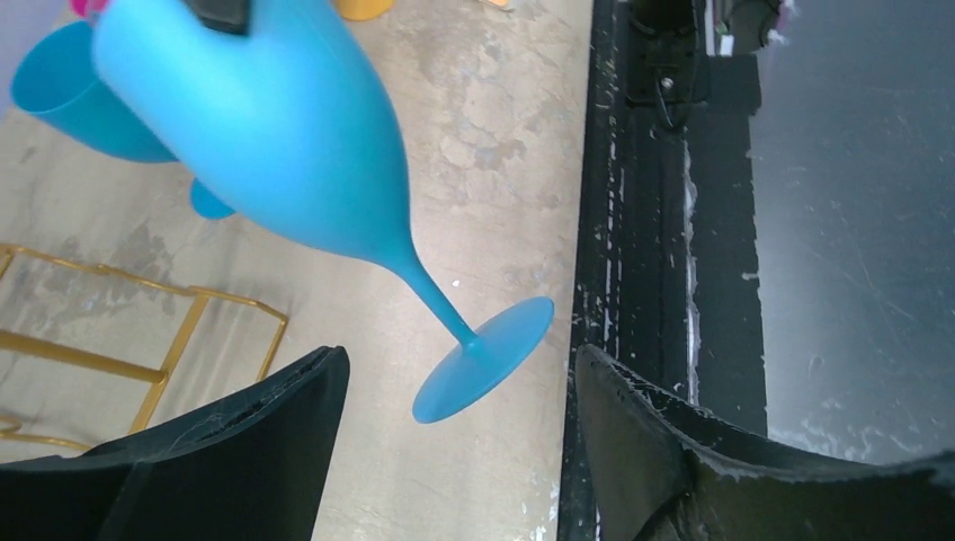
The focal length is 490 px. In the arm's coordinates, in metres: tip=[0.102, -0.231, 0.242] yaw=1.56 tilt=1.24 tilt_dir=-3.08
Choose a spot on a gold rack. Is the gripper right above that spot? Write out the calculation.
Gold rack: pixel (25, 344)
Spot straight below the gripper: (478, 376)
Offset right in the image ~ -0.272 m
Offset up in the image ~ 0.036 m
Image right, in the arm's axes = (cos(yaw), sin(yaw)) = (cos(1.56), sin(1.56)) = (0.011, 1.000)
Image up, in the arm's axes = (-sin(yaw), cos(yaw)) = (-1.000, 0.011)
Move = offset right * image right + offset up * image up = -0.272 * (0.011, 1.000) + 0.036 * (-1.000, 0.011) = (-0.039, -0.272) m
Target = tip + move = (0.102, -0.231) + (-0.039, -0.272) = (0.063, -0.503) m
Length of the move = sqrt((-0.039)**2 + (-0.272)**2) = 0.275 m
Lined up (within 0.02 m)? 0.275 >= 0.02, so no
